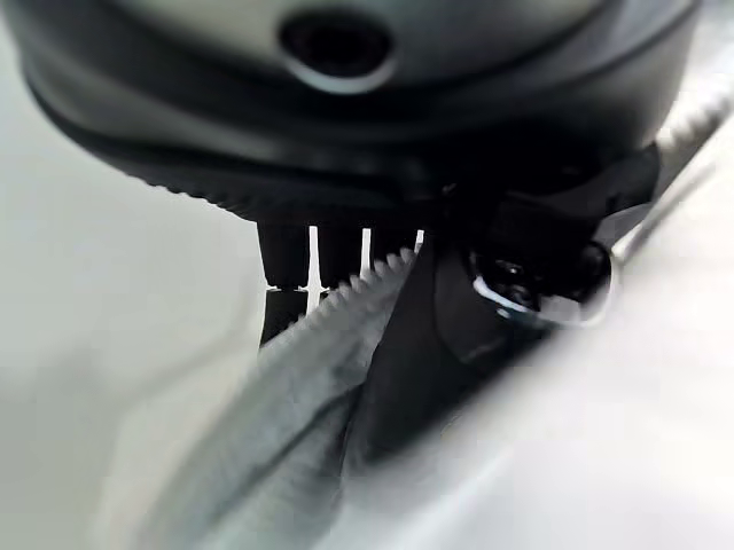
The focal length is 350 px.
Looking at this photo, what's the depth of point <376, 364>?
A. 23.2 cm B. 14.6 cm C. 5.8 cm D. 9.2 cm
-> D
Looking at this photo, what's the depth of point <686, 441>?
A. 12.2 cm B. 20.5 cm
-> A
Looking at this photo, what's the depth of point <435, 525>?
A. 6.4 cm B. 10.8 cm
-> B
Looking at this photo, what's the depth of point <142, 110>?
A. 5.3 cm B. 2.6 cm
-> A
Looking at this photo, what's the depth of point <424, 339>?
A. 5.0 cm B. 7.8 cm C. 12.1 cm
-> B
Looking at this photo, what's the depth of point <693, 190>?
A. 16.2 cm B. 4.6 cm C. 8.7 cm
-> A
